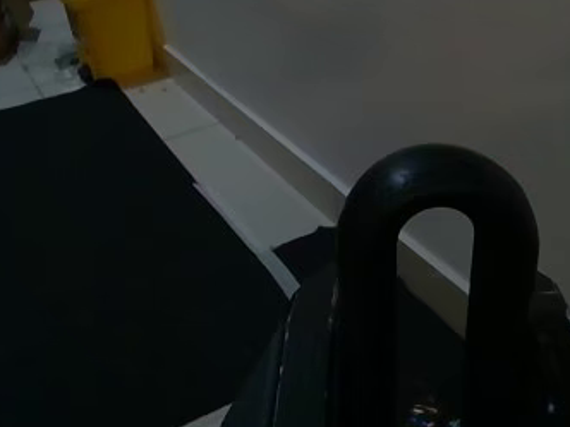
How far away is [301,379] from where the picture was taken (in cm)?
7.7

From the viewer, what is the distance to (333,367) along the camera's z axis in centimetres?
7.7

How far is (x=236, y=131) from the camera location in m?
1.553

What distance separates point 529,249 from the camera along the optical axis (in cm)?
7.6

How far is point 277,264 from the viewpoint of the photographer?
118.7 centimetres
